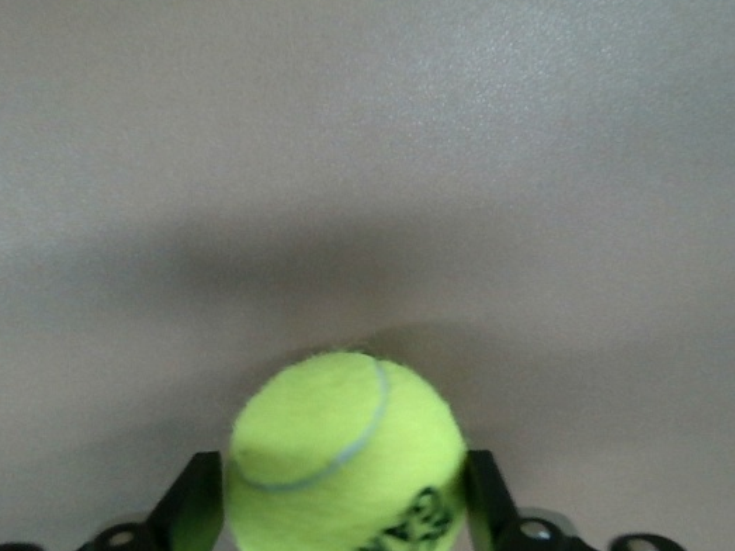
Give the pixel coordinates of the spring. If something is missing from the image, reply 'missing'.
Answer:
missing
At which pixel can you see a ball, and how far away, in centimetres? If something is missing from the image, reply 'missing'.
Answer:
(347, 481), 12.0 centimetres
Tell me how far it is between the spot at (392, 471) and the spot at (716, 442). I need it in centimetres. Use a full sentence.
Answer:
The spot at (716, 442) lies at a distance from the spot at (392, 471) of about 12.3 centimetres.
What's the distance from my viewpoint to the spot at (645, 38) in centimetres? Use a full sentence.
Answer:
Looking through the camera, the spot at (645, 38) is about 15.4 centimetres away.
